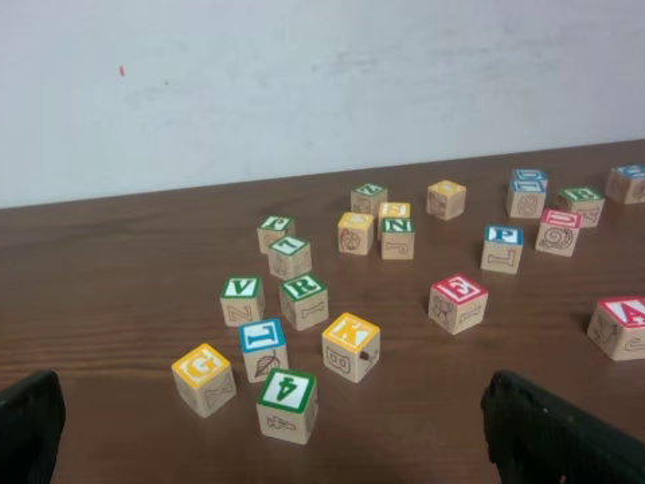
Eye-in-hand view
Relative to the gripper, the block @ (202,370) is on the left.
The block @ (202,370) lies ahead of the gripper tips, along the gripper axis, by 149 millimeters.
